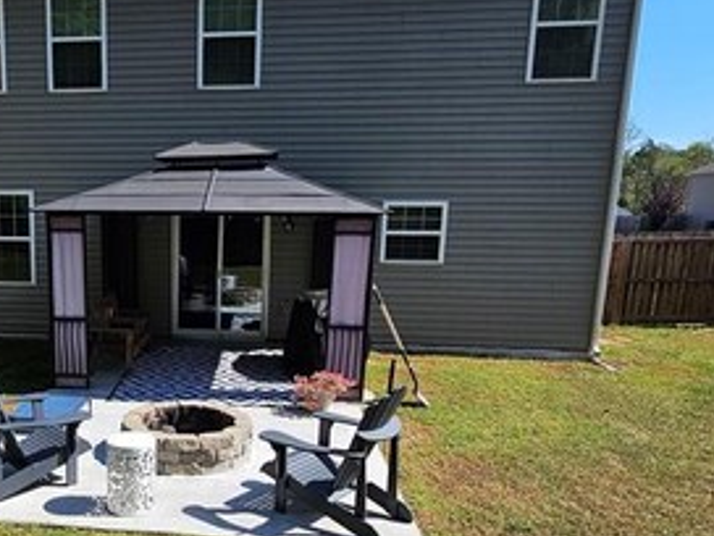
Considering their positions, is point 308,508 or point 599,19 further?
point 599,19

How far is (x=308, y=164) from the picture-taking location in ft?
35.2

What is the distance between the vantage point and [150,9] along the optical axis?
10.2 meters

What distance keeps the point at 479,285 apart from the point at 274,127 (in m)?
3.92

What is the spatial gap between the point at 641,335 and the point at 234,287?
760cm

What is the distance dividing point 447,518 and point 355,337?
11.6ft

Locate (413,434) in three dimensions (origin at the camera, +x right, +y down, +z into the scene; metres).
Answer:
(0.51, 1.69, 7.07)

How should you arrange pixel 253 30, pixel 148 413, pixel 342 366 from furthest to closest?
pixel 253 30, pixel 342 366, pixel 148 413

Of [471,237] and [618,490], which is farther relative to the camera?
[471,237]

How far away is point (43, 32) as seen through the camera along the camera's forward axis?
997cm

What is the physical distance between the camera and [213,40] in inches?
410

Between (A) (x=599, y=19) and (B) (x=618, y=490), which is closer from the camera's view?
(B) (x=618, y=490)

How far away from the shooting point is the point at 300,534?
4619 mm

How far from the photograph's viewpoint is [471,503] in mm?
5519

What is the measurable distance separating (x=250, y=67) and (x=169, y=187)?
3176mm

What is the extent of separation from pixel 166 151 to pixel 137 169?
0.67 m

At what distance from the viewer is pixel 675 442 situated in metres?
7.58

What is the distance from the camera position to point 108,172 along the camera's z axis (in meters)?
10.3

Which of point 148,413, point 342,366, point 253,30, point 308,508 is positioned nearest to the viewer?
point 308,508

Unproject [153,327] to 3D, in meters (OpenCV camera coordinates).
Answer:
(-3.36, 0.96, 10.75)

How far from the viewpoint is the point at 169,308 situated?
35.3 ft

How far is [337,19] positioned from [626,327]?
8.40 m

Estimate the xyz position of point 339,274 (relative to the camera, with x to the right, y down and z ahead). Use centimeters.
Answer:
(-27, 10, 838)
